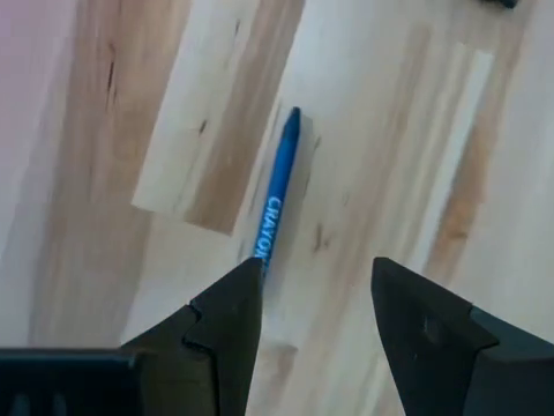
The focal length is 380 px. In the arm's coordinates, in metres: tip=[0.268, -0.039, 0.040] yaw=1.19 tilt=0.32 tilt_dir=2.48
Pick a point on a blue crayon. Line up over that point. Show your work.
Blue crayon: pixel (272, 202)
Spot straight below the gripper: (302, 249)
Error right in the image ≈ -0.014 m
Error up in the image ≈ 0.020 m
Image right, in the arm's axes = (cos(yaw), sin(yaw)) = (cos(1.19), sin(1.19)) = (0.372, 0.928)
Image up, in the arm's axes = (-sin(yaw), cos(yaw)) = (-0.928, 0.372)
Move = error right * image right + error up * image up = -0.014 * (0.372, 0.928) + 0.020 * (-0.928, 0.372) = (-0.024, -0.006) m
New position = tip + move = (0.268, -0.039) + (-0.024, -0.006) = (0.244, -0.045) m
Length of the move = sqrt((-0.024)^2 + (-0.006)^2) = 0.025 m
Lined up to begin with (within 0.02 m)? 0.025 >= 0.02, so no
